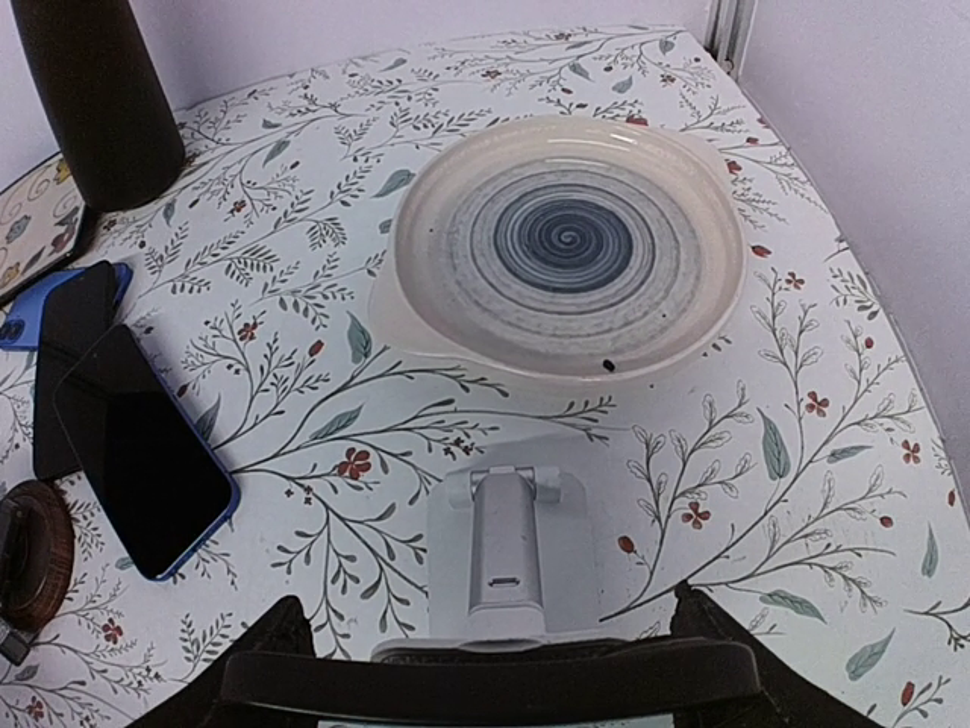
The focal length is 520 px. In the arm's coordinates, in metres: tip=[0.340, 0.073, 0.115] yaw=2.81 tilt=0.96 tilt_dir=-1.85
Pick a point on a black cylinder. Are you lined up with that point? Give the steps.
Black cylinder: at (102, 97)
Going straight down, the gripper lands at: (504, 627)
Error right in the image ≈ -0.262 m
Error up in the image ≈ 0.289 m
Image right, in the arm's axes = (cos(yaw), sin(yaw)) = (cos(2.81), sin(2.81)) = (-0.946, 0.326)
Image up, in the arm's axes = (-sin(yaw), cos(yaw)) = (-0.326, -0.946)
Move = error right × image right + error up × image up = -0.262 × (-0.946, 0.326) + 0.289 × (-0.326, -0.946) = (0.154, -0.359) m
New position = tip + move = (0.340, 0.073) + (0.154, -0.359) = (0.494, -0.286) m
Length of the move = √(0.154² + (-0.359)²) = 0.391 m
Lined up (within 0.02 m)? 0.391 ≥ 0.02, so no
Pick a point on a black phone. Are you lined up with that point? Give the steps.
Black phone: at (79, 307)
Going straight down, the gripper lands at: (504, 627)
Error right in the image ≈ -0.285 m
Error up in the image ≈ 0.173 m
Image right, in the arm's axes = (cos(yaw), sin(yaw)) = (cos(2.81), sin(2.81)) = (-0.946, 0.326)
Image up, in the arm's axes = (-sin(yaw), cos(yaw)) = (-0.326, -0.946)
Move = error right × image right + error up × image up = -0.285 × (-0.946, 0.326) + 0.173 × (-0.326, -0.946) = (0.213, -0.257) m
New position = tip + move = (0.340, 0.073) + (0.213, -0.257) = (0.553, -0.184) m
Length of the move = √(0.213² + (-0.257)²) = 0.334 m
Lined up (within 0.02 m)? 0.334 ≥ 0.02, so no
